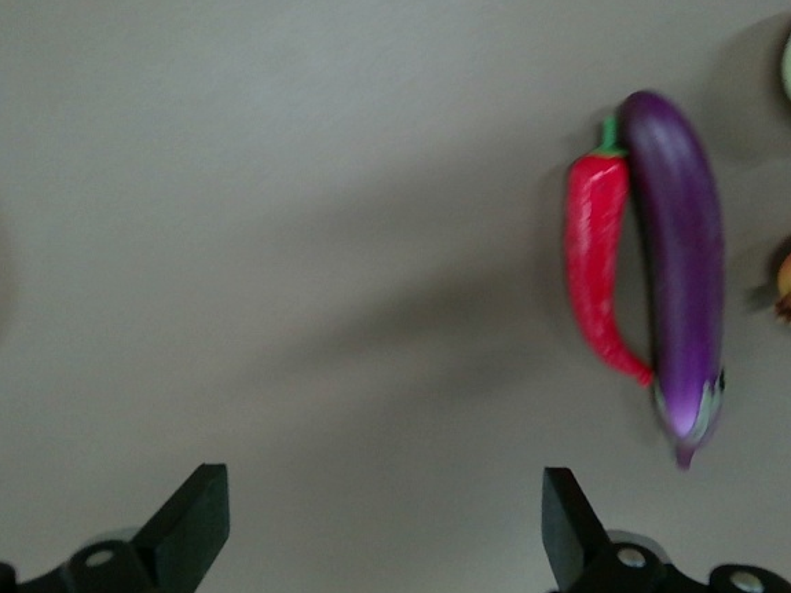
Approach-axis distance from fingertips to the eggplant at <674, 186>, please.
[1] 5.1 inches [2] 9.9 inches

1

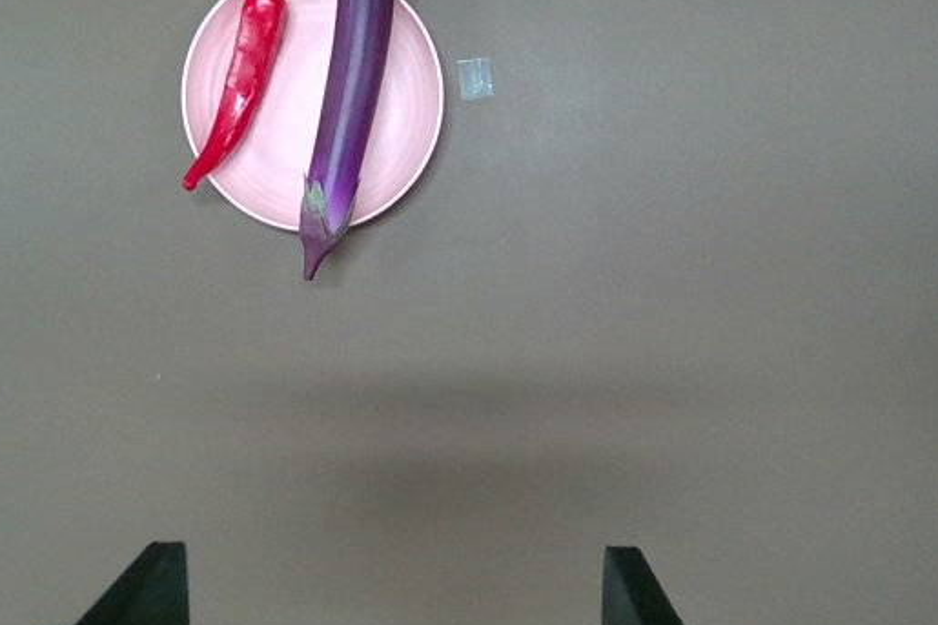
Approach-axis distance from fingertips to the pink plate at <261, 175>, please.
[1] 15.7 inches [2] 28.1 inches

1

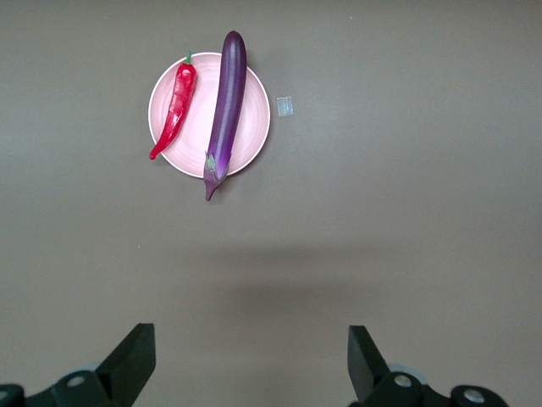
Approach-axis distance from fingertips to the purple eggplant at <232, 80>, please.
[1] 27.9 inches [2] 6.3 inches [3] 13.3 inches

3

